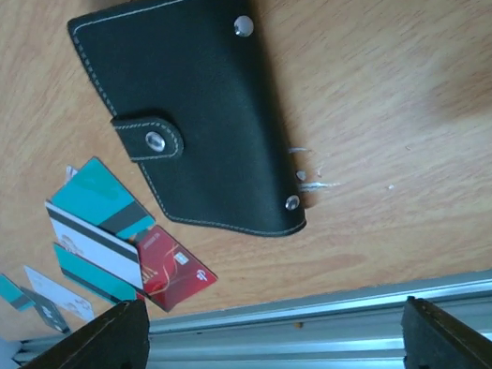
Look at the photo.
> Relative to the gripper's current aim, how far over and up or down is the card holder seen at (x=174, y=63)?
left by 0.037 m, up by 0.054 m
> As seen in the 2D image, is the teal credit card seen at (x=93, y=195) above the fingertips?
yes
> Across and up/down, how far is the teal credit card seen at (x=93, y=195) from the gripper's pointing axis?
left by 0.120 m, down by 0.038 m
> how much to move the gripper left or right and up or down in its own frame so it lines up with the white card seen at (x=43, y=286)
left by 0.250 m, down by 0.195 m
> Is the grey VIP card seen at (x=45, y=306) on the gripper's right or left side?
left
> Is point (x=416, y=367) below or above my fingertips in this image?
below
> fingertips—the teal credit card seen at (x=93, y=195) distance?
0.190 m
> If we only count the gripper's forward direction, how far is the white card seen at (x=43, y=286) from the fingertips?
0.234 m
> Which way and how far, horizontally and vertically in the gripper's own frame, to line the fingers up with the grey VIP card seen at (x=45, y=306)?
left by 0.273 m, down by 0.245 m
